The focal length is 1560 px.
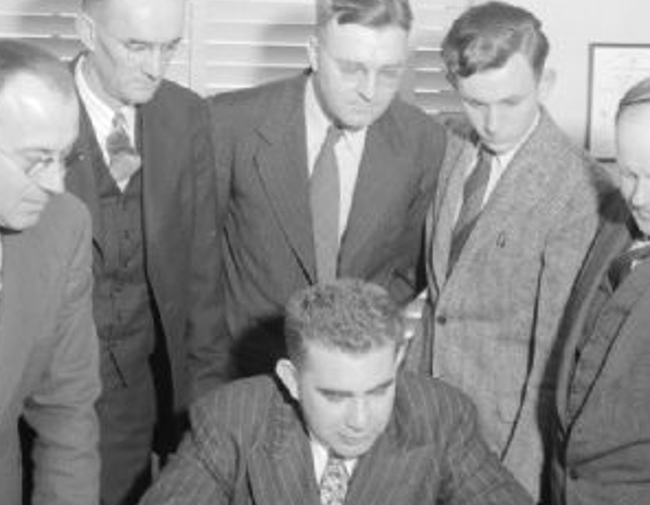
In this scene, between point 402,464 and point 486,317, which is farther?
point 486,317

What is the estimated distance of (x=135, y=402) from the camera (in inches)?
138

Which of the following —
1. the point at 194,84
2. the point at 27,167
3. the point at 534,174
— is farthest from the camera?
the point at 194,84

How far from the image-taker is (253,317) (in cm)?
353

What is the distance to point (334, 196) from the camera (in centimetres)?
349

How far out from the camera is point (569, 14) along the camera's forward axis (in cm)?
472

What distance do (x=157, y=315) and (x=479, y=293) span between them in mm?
713

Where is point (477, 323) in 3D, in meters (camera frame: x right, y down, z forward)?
(0.32, 0.15, 3.28)

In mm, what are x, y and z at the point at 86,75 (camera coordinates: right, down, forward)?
(-502, -372, 3307)

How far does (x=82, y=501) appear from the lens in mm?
2592

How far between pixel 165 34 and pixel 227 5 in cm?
142

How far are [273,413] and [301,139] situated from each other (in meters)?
0.92

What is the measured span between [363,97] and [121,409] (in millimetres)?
885

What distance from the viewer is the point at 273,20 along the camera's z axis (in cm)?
462

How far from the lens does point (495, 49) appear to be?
3.14m

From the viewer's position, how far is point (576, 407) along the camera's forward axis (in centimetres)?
293

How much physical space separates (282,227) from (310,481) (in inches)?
36.9

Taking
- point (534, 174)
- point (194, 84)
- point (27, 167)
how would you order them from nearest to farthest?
point (27, 167)
point (534, 174)
point (194, 84)

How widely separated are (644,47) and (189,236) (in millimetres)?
1941

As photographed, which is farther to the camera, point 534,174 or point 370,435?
point 534,174

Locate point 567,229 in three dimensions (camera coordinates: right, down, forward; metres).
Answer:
(0.49, -0.05, 3.19)

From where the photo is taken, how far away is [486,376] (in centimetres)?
326

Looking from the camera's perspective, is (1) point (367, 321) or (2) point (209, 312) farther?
(2) point (209, 312)
